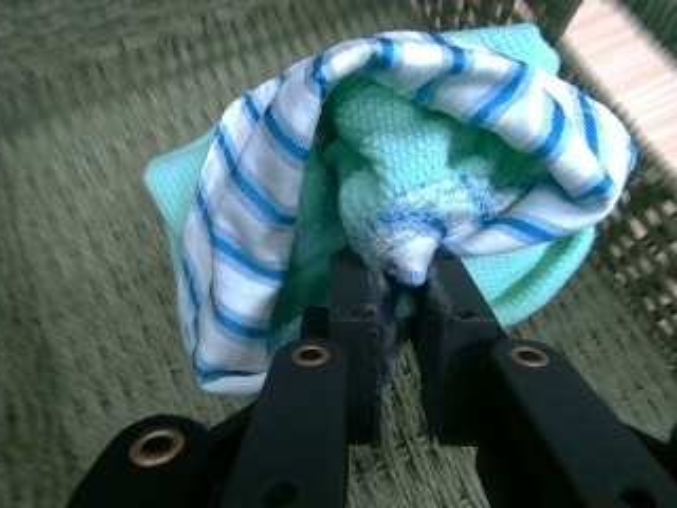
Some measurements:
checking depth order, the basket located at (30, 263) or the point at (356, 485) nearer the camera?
point at (356, 485)
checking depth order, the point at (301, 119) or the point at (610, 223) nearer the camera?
point at (301, 119)
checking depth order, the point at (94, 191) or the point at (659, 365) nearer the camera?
point at (659, 365)
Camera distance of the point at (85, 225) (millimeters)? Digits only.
236
